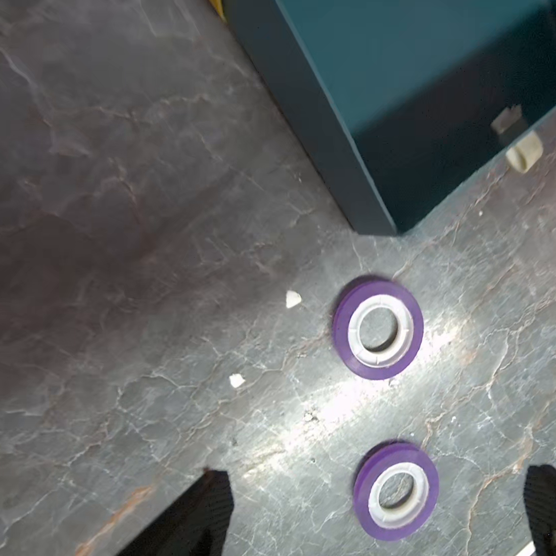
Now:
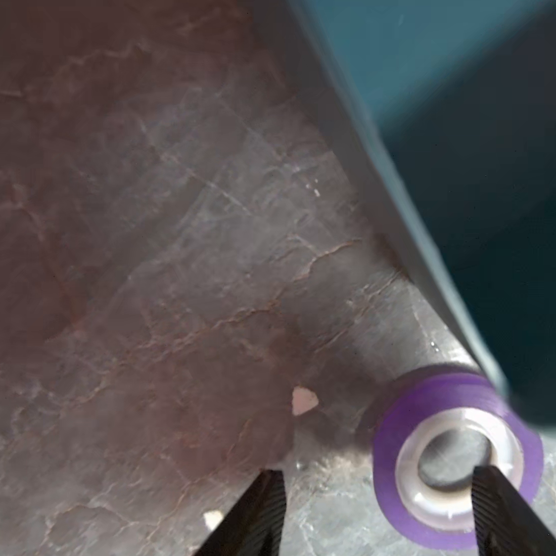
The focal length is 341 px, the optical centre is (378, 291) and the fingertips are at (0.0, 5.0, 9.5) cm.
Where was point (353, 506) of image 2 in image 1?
[323, 364]
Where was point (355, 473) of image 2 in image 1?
[324, 342]
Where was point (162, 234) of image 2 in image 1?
[211, 199]
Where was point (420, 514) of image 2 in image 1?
[362, 361]
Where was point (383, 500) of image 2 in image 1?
[341, 352]
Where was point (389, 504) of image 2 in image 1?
[345, 354]
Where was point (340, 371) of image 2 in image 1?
[313, 281]
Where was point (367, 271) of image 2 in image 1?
[327, 223]
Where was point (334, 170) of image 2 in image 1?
[309, 168]
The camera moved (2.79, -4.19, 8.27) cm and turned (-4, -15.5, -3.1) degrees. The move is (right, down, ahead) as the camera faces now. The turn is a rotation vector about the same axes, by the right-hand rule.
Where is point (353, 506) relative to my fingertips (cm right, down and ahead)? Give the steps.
In image 1: (323, 364)
Lens distortion: small
With the camera's turn undone = (323, 364) rotated by (4, 15.5, 3.1) degrees = (413, 338)
Disparity in y = 338 - 506 = -168 px
Pixels from centre = 338 - 291 = 47 px
Depth = (focal length * move down - pixels from centre * move ahead) / disparity = (341 * (-4.19) - 47 * 8.27) / (-168) = (-1428.79 - 388.69) / (-168) = -1817.48 / (-168) = 10.8 cm
Right of the camera ~ -0.8 cm
Down from the camera ~ 6.4 cm
From the fingertips = (right, down, depth) - fingertips = (-0.8, 6.4, 10.8) - (0.0, 5.0, 9.5) = (-0.8, 1.4, 1.3) cm
Between the fingers? maybe
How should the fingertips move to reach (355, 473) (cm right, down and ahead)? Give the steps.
In image 1: (324, 342)
Lens distortion: small
With the camera's turn undone = (324, 342) rotated by (4, 15.5, 3.1) degrees = (415, 317)
Disparity in y = 317 - 473 = -156 px
Pixels from centre = 317 - 291 = 26 px
Depth = (focal length * move down - pixels from centre * move ahead) / disparity = (341 * (-4.19) - 26 * 8.27) / (-156) = (-1428.79 - 215.02) / (-156) = -1643.81 / (-156) = 10.5 cm
Right of the camera ~ -0.7 cm
Down from the camera ~ 5.3 cm
From the fingertips = (right, down, depth) - fingertips = (-0.7, 5.3, 10.5) - (0.0, 5.0, 9.5) = (-0.7, 0.3, 1.0) cm
Between the fingers? maybe
